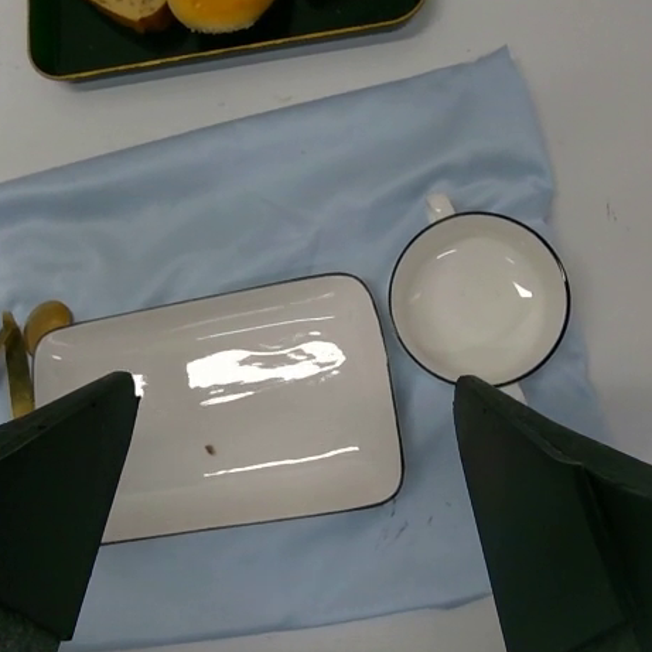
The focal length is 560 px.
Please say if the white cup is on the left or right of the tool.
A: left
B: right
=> B
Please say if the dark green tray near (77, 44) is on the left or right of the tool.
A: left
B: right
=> A
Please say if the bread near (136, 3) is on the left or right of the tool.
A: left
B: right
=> A
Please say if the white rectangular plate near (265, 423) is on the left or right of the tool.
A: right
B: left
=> B
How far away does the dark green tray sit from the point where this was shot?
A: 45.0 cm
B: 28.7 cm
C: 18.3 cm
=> A
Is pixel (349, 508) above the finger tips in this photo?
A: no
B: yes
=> A
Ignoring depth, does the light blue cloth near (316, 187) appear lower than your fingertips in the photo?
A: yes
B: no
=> B
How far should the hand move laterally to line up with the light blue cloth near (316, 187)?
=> right 0.6 cm
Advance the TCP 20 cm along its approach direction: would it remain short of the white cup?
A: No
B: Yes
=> A
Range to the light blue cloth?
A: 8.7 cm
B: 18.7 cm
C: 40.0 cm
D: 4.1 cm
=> C
